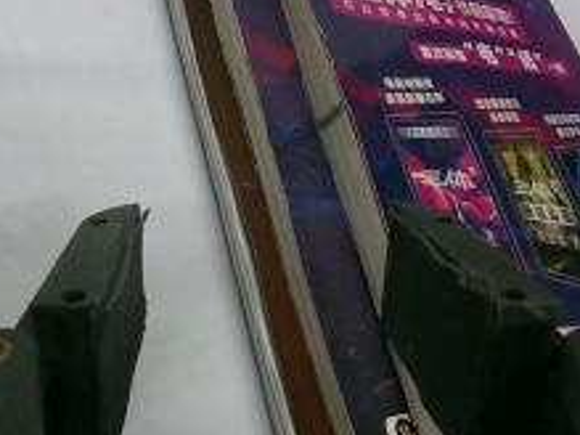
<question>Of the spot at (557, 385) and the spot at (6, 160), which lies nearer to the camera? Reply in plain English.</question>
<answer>Comparing how far the spot at (557, 385) and the spot at (6, 160) are from the camera, the nearer is the spot at (557, 385).</answer>
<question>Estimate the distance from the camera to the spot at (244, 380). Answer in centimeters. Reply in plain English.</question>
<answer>The camera sees the spot at (244, 380) at a depth of 14.3 cm.</answer>
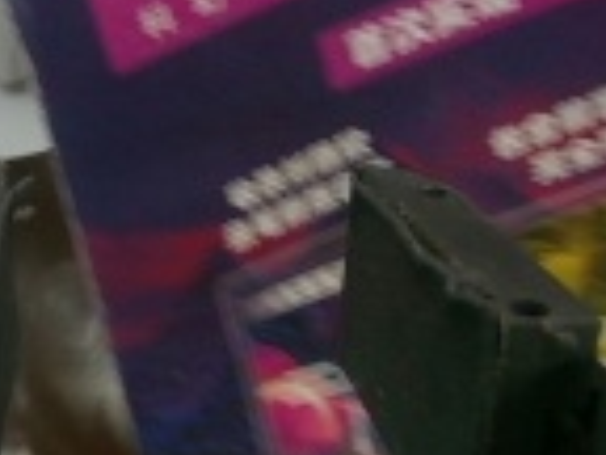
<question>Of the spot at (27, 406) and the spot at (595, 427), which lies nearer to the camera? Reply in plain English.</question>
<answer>Comparing how far the spot at (27, 406) and the spot at (595, 427) are from the camera, the nearer is the spot at (595, 427).</answer>
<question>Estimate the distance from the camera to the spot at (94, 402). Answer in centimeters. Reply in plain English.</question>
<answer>The camera sees the spot at (94, 402) at a depth of 20.8 cm.</answer>
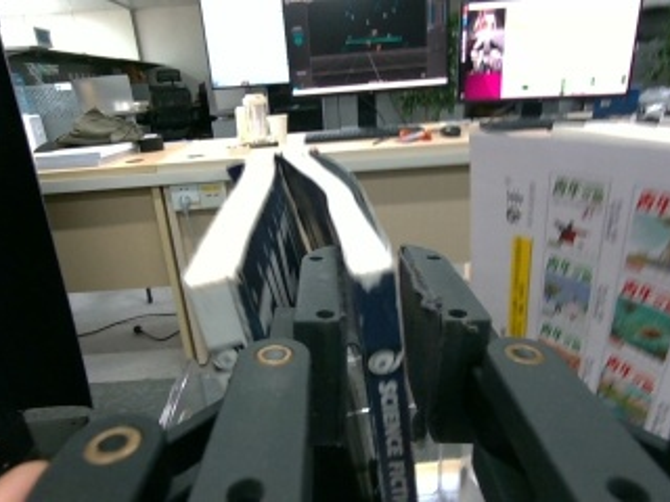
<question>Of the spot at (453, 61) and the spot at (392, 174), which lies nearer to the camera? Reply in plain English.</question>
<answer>Comparing how far the spot at (453, 61) and the spot at (392, 174) are from the camera, the nearer is the spot at (392, 174).</answer>
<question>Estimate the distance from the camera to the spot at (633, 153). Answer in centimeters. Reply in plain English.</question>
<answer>The camera sees the spot at (633, 153) at a depth of 16.4 cm.</answer>
